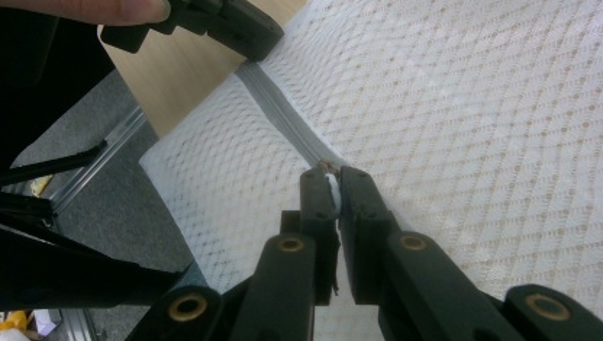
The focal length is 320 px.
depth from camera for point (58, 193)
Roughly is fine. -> 118 centimetres.
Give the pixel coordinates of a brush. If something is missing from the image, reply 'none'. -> none
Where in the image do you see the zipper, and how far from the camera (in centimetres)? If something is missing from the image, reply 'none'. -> (287, 112), 19 centimetres
